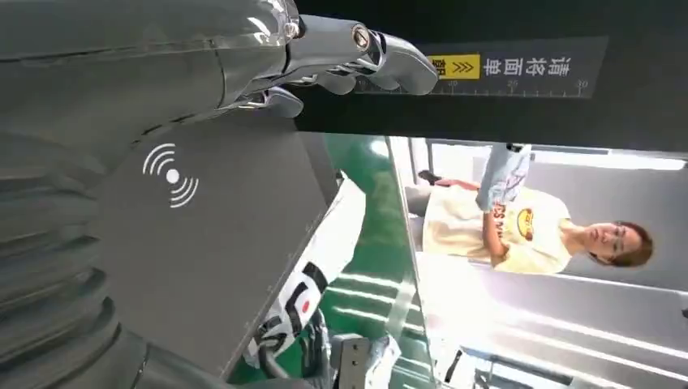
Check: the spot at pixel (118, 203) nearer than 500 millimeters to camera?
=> yes
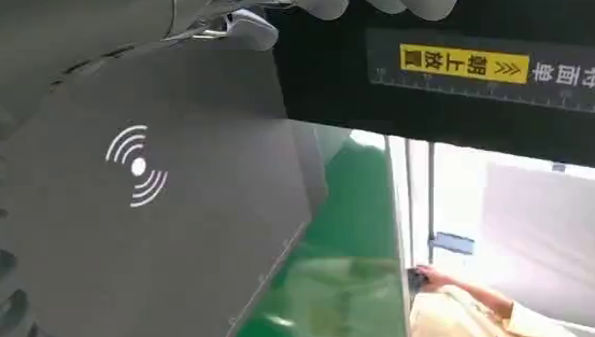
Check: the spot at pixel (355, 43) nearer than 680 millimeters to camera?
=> yes
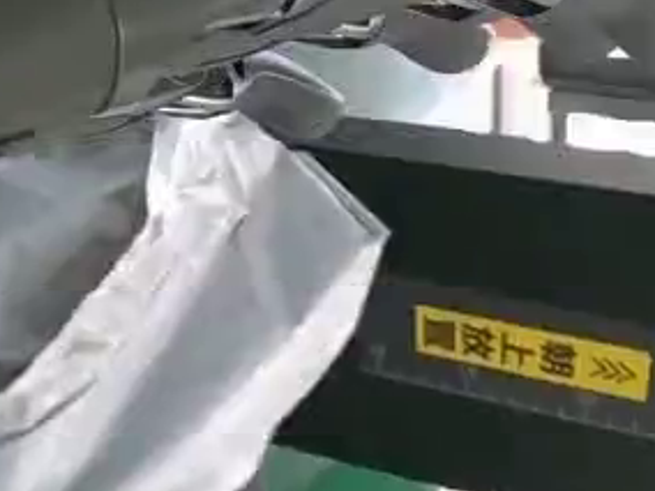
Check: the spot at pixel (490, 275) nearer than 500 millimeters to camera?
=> yes
